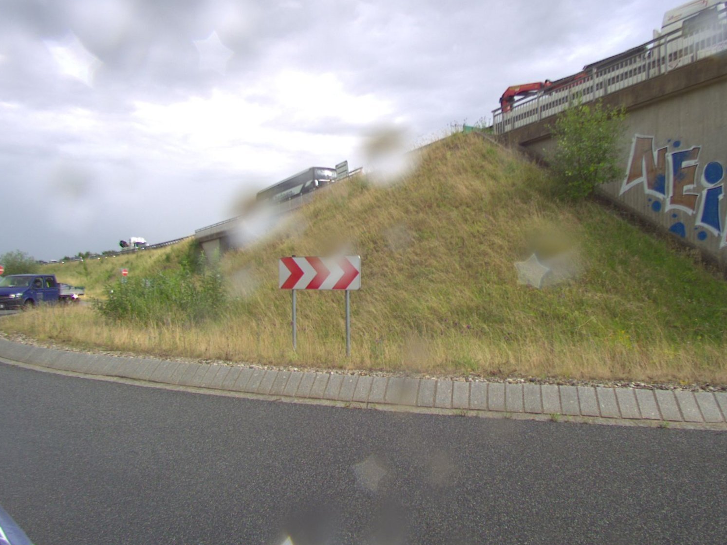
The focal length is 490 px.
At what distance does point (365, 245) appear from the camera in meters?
12.8

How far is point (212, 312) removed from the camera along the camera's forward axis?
12336 mm

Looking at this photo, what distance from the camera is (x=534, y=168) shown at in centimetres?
1419

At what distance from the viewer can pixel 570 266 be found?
1028cm

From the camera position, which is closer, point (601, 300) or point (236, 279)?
point (601, 300)

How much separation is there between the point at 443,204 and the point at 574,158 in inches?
137

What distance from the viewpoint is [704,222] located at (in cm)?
1185

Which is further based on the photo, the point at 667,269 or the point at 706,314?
the point at 667,269

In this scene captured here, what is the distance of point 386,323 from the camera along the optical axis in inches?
372

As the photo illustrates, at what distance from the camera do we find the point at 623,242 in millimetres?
10911

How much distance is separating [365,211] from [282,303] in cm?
543

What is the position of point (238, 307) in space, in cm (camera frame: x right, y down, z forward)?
(-334, 92, 1308)

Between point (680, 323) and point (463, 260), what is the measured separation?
14.0ft

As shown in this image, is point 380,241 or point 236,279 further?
point 236,279

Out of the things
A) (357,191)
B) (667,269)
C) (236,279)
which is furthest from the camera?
(357,191)

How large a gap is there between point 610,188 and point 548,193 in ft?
8.66

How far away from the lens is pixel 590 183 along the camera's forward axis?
12.8 m

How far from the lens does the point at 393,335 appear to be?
29.8 ft

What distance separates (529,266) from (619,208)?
15.9 feet

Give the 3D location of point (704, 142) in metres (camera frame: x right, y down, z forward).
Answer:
(8.48, -3.15, 11.92)

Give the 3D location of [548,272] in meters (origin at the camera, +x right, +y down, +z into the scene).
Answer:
(3.86, 0.00, 10.09)

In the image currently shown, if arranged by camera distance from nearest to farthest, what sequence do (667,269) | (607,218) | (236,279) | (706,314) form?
(706,314) → (667,269) → (607,218) → (236,279)

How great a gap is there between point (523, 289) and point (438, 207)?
4161 mm
